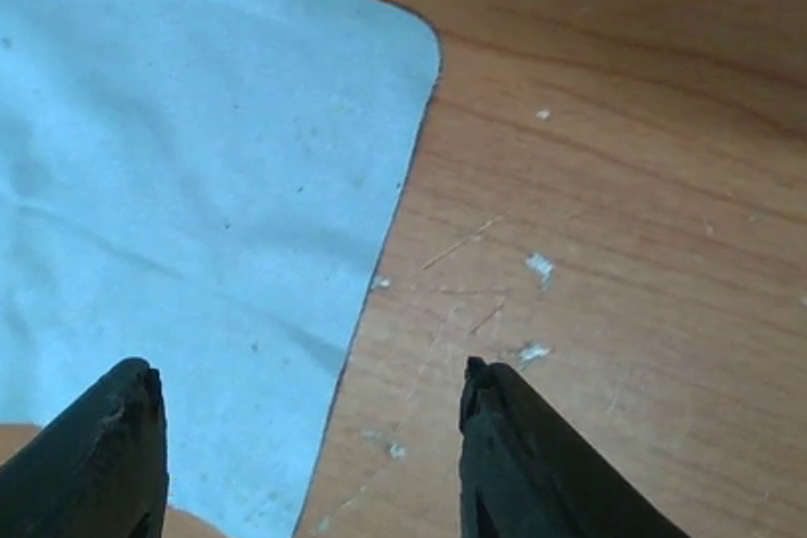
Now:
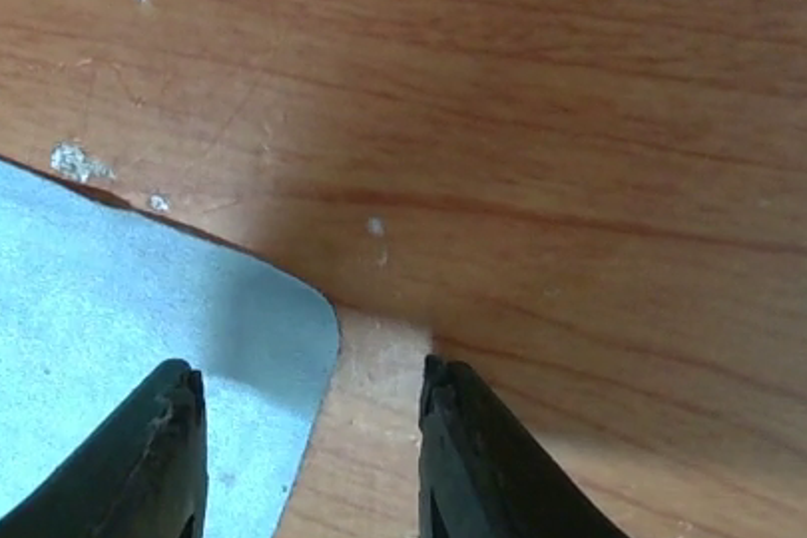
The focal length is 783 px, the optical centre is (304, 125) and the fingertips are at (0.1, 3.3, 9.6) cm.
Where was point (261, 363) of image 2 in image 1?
[386, 82]
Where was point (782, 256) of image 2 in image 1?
out of view
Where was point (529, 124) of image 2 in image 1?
out of view
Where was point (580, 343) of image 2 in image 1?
[606, 46]
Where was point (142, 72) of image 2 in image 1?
out of view
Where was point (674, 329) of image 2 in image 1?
[671, 29]
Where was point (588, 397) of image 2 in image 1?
[612, 89]
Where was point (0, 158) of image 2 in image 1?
out of view
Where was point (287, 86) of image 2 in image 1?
out of view
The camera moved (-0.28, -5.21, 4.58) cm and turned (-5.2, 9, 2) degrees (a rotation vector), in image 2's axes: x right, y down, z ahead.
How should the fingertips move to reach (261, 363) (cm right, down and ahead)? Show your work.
Match in image 1: (386, 82)
Lens distortion: small
Without the rotation = (386, 82) rotated by (5.2, -9, -2) degrees = (260, 10)
Shift in y = 10 - 363 = -353 px
Pixels from centre = 10 - 125 = -115 px
Depth = (focal length * move down - pixels from centre * move ahead) / shift = (783 * (-5.21) - (-115) * 4.58) / (-353) = (-4079.43 - (-526.7)) / (-353) = -3552.73 / (-353) = 10.1 cm
Right of the camera = (x - centre x) * depth / focal length = (261 - 304) * 10.1 / 783 = -0.6 cm
Down from the camera = (y - centre y) * depth / focal length = (363 - 125) * 10.1 / 783 = 3.1 cm
From the fingertips = (right, down, depth) - fingertips = (-0.6, 3.1, 10.1) - (0.1, 3.3, 9.6) = (-0.7, -0.2, 0.5) cm
Between the fingers? maybe
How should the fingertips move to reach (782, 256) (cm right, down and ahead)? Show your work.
Match in image 1: out of view, so can't triangulate
Depth by eye ≈ 8.1 cm
Right of the camera = (x - centre x) * depth / focal length = (782 - 304) * 8.1 / 783 = 4.9 cm
Down from the camera = (y - centre y) * depth / focal length = (256 - 125) * 8.1 / 783 = 1.4 cm
From the fingertips = (right, down, depth) - fingertips = (4.9, 1.4, 8.1) - (0.1, 3.3, 9.6) = (4.8, -1.9, -1.5) cm
Between the fingers? no
